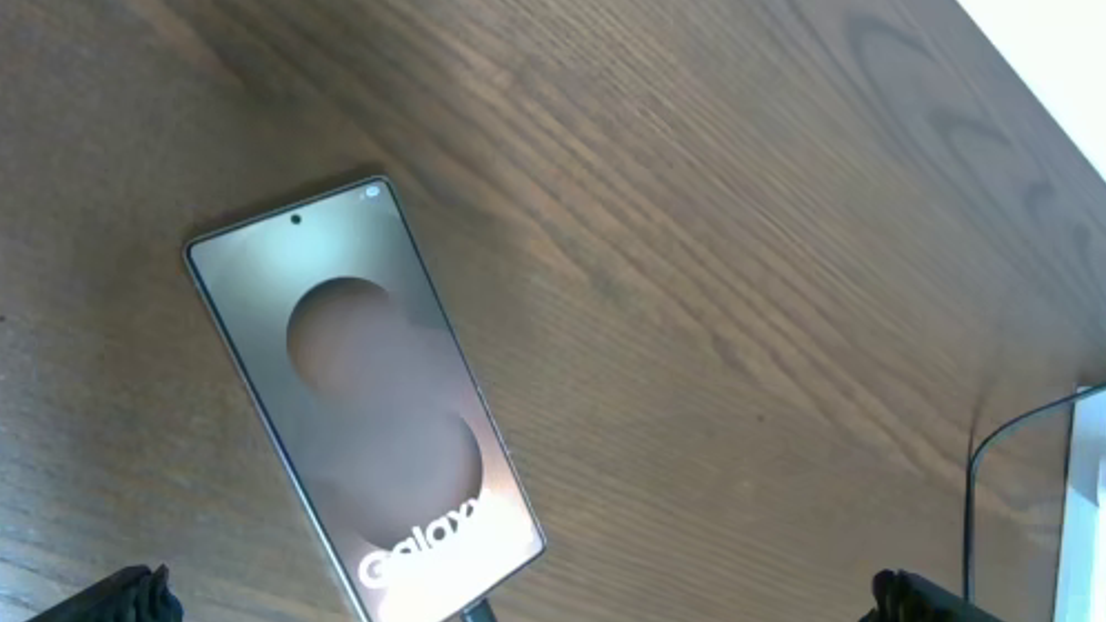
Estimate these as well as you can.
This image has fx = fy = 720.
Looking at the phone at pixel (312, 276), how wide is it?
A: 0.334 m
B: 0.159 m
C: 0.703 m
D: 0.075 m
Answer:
D
